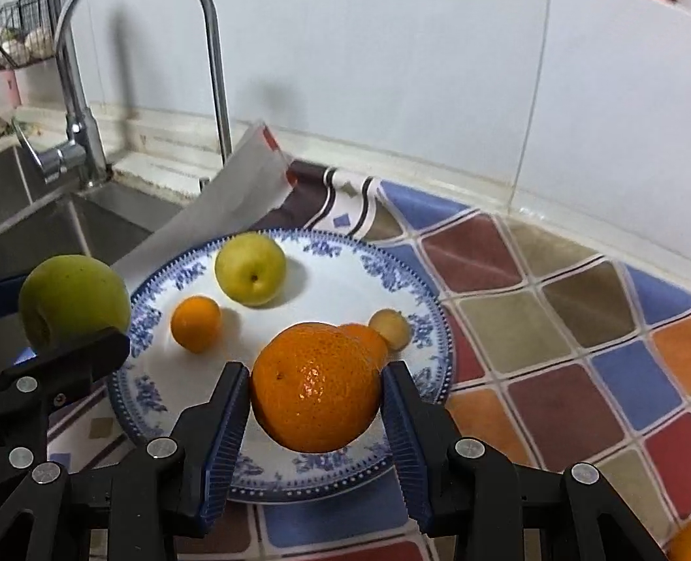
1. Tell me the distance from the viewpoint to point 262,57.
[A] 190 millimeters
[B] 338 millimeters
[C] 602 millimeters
B
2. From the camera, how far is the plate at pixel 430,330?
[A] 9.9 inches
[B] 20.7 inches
A
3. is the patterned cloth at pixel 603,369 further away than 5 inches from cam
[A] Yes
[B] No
A
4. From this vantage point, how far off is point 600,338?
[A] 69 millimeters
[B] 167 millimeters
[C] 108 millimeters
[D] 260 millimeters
D
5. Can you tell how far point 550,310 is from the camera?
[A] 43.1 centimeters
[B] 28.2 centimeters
B
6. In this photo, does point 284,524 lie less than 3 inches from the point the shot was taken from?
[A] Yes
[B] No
B
